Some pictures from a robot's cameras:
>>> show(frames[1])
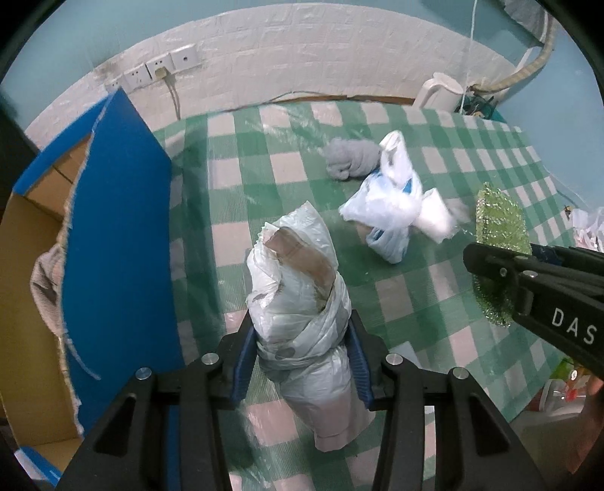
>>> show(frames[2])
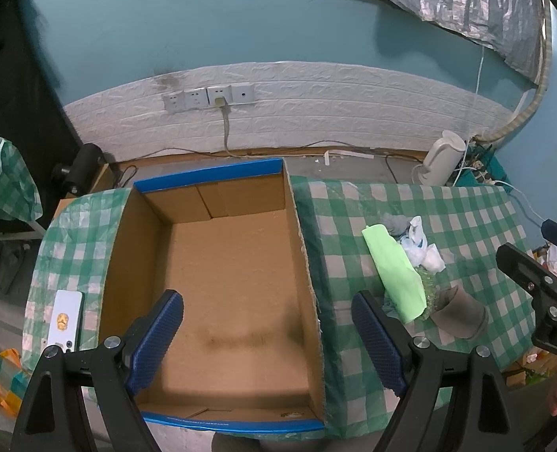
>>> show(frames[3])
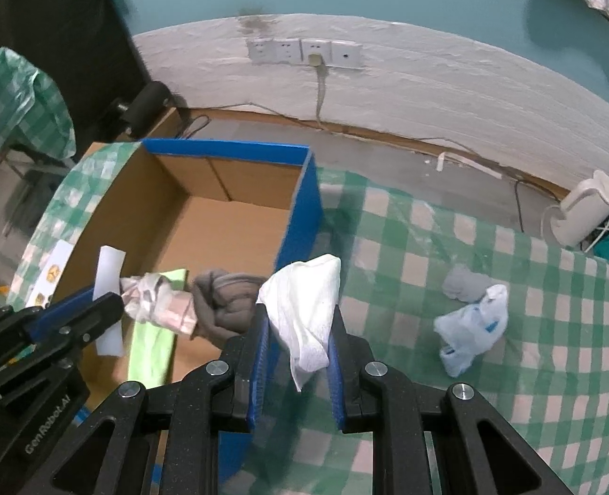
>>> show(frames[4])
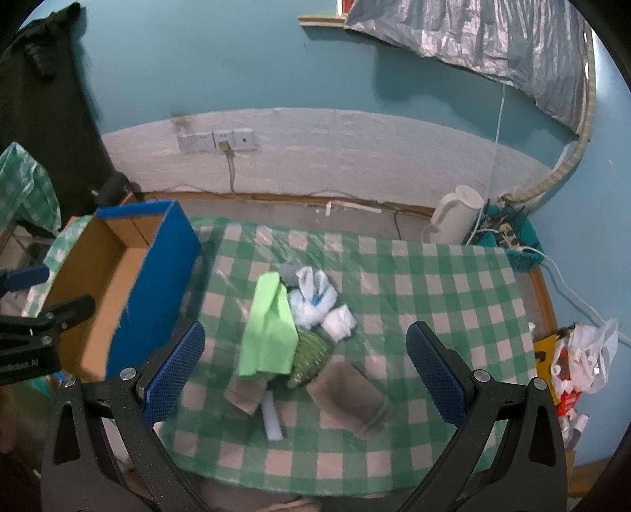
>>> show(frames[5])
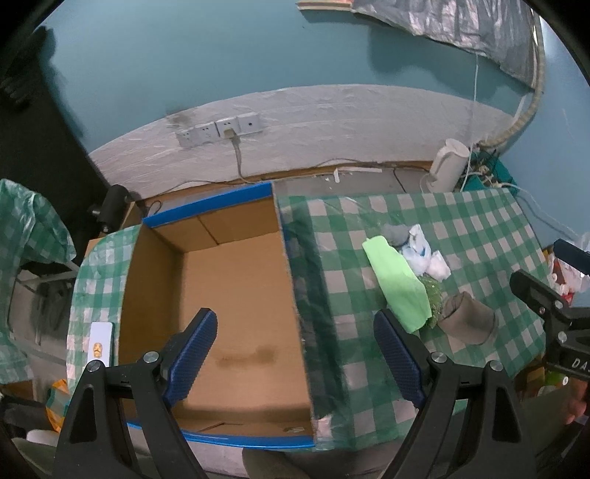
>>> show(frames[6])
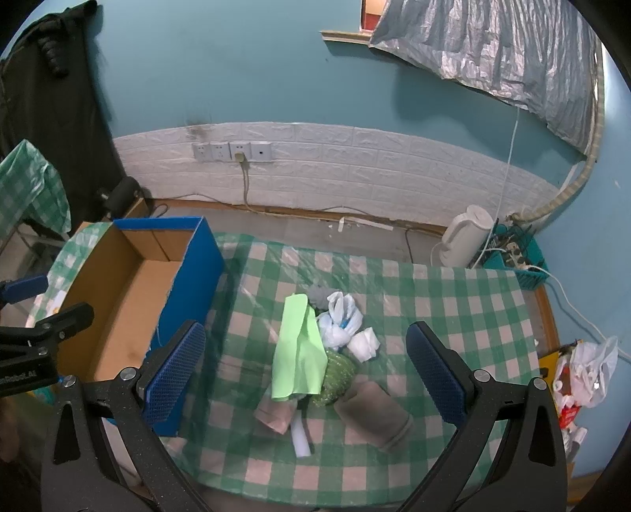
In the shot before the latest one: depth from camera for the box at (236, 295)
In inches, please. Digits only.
13.4
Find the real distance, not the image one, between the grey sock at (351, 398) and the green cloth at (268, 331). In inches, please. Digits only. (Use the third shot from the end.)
4.9
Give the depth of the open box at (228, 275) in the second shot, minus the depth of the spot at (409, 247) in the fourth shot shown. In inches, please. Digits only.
-2.3
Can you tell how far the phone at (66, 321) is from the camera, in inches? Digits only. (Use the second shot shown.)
11.0
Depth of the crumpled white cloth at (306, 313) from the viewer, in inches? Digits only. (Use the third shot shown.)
4.1
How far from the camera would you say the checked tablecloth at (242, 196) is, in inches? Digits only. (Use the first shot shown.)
7.4
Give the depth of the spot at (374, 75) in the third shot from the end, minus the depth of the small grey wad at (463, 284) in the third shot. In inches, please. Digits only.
11.8
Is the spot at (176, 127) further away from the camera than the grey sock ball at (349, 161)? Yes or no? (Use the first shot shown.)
Yes.
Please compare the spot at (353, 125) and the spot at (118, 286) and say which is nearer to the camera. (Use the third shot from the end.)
spot at (118, 286)
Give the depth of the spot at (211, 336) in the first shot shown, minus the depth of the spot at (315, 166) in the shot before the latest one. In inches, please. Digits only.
-31.6
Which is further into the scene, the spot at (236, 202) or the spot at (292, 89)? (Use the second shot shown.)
spot at (292, 89)
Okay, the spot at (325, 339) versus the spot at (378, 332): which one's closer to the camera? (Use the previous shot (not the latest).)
spot at (378, 332)
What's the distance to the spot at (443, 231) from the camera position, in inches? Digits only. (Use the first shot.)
7.1
